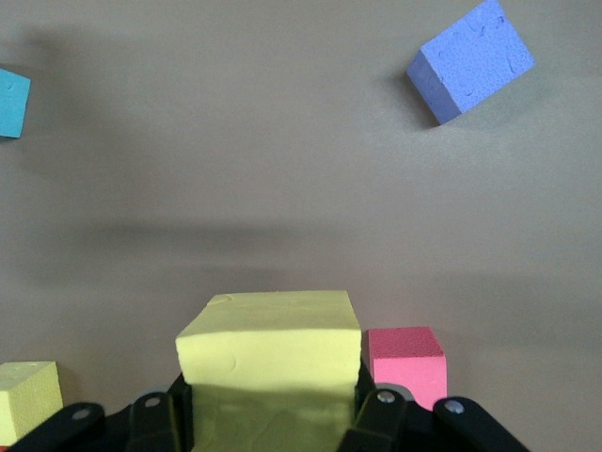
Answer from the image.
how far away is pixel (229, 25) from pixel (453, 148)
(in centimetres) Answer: Close to 23.7 centimetres.
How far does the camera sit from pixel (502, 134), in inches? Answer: It's about 12.8 inches away.
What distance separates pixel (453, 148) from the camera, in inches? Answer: Its depth is about 13.0 inches.
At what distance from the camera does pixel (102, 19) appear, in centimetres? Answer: I'd estimate 34.9 centimetres.
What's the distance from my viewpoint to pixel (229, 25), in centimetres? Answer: Somewhere near 33.7 centimetres.
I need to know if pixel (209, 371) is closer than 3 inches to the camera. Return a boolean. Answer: false
